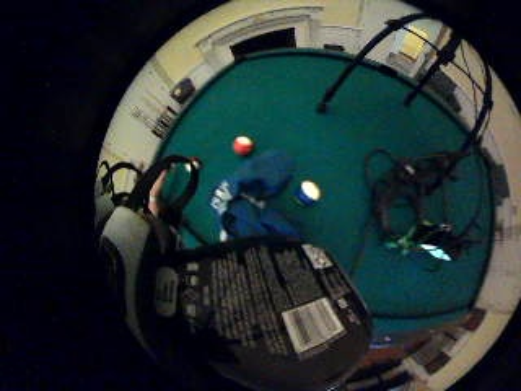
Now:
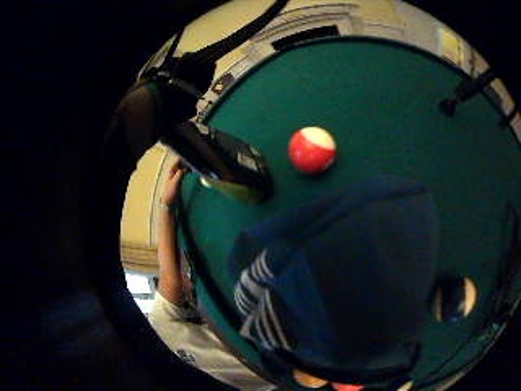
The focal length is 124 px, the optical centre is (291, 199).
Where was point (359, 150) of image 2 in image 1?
[264, 143]
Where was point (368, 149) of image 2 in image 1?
[268, 142]
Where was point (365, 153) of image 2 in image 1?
[266, 144]
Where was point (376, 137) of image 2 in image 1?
[272, 136]
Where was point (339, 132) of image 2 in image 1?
[257, 136]
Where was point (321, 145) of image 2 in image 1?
[245, 144]
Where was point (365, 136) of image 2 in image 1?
[267, 136]
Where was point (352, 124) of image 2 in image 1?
[263, 131]
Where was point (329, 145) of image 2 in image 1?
[248, 143]
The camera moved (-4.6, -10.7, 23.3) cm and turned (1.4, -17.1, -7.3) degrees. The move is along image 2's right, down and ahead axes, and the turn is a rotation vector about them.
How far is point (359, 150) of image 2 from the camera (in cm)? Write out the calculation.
In image 1: (264, 143)
Lens distortion: too large to triangulate
Depth ≈ 15.1 cm
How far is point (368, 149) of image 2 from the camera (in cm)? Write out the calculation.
In image 1: (268, 142)
Lens distortion: too large to triangulate
Depth ≈ 14.5 cm
